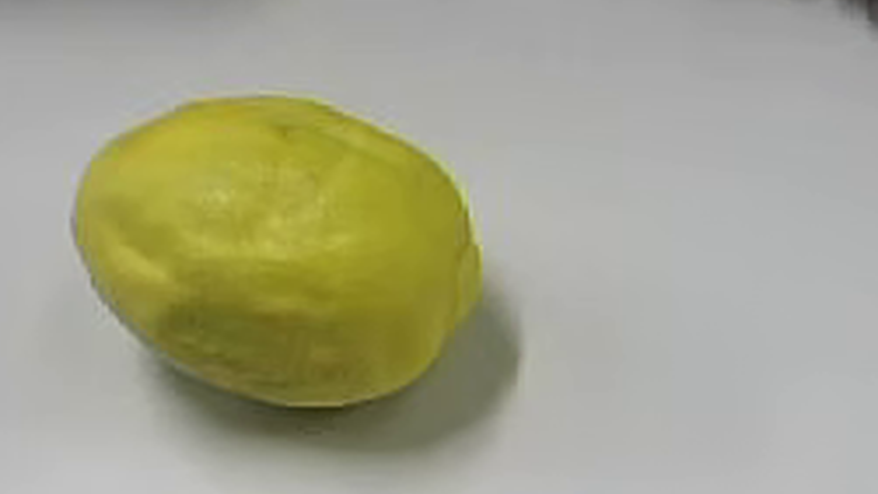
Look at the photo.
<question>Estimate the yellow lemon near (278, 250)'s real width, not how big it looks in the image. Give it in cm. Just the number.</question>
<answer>8.8</answer>
